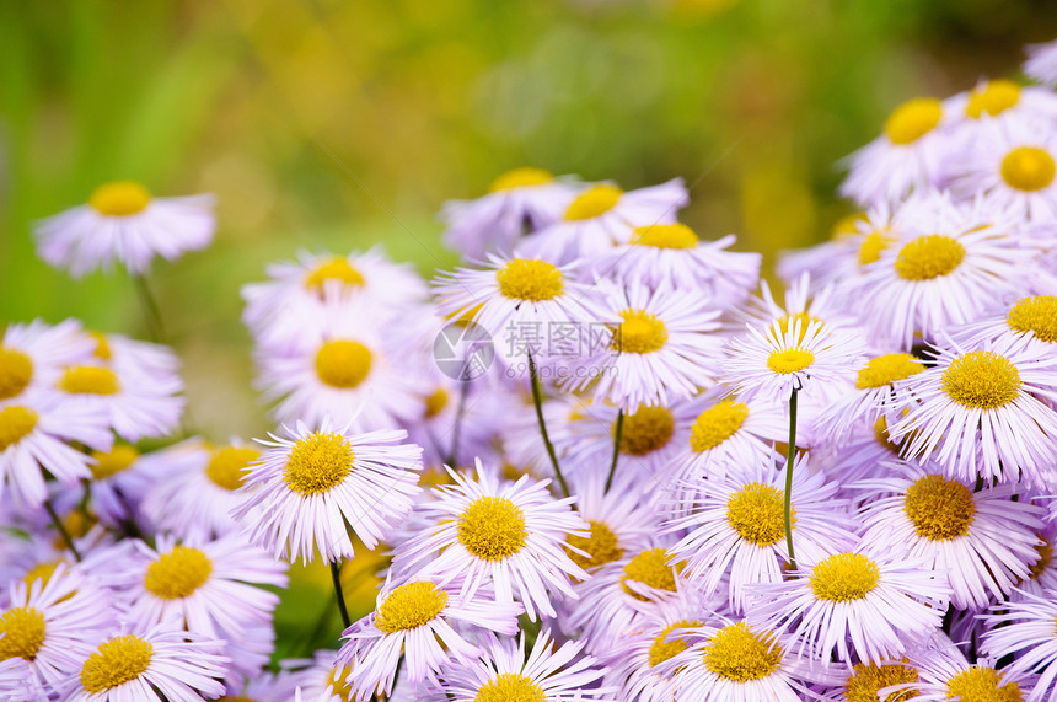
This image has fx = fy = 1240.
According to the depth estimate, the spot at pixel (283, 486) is 24.7 cm from the camera.
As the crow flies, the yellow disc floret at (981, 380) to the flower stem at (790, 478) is 4.1 cm.
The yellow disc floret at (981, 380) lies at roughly 23.3 cm from the camera.
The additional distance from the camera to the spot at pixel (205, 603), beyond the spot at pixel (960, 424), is 4.1 cm.
